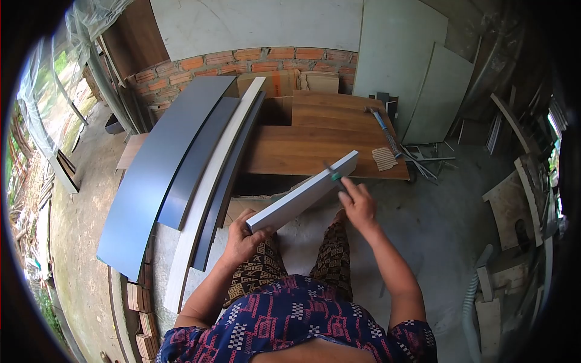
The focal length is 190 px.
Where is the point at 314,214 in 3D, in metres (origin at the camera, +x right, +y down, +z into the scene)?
(0.140, 0.261, 1.135)

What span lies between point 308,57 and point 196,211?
1091 millimetres

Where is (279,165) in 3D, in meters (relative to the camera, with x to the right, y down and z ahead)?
(-0.039, -0.025, 0.615)

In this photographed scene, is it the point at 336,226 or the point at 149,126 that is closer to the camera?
the point at 336,226

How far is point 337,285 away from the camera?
0.490m

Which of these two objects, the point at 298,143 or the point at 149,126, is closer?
the point at 298,143

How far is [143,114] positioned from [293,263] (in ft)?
4.996

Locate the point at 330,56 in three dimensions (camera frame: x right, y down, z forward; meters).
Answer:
(0.254, -0.755, 1.025)

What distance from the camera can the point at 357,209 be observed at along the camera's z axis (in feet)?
1.367

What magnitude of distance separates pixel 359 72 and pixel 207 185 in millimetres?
1027

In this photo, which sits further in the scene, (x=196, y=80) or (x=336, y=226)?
(x=336, y=226)

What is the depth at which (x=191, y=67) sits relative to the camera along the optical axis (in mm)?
920

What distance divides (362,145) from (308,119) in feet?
0.786

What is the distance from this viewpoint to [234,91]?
3.520 ft

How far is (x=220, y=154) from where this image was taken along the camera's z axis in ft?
1.816

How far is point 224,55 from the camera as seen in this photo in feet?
3.014

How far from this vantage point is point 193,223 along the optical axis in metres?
0.440

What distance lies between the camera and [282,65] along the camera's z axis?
1034 millimetres

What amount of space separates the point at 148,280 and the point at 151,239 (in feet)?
0.974

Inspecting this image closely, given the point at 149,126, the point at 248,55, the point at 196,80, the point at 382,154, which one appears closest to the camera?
the point at 382,154

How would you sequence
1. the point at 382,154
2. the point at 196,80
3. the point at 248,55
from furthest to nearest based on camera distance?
the point at 248,55 → the point at 196,80 → the point at 382,154

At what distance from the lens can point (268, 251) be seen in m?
0.552

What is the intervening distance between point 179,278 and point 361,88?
4.213 feet
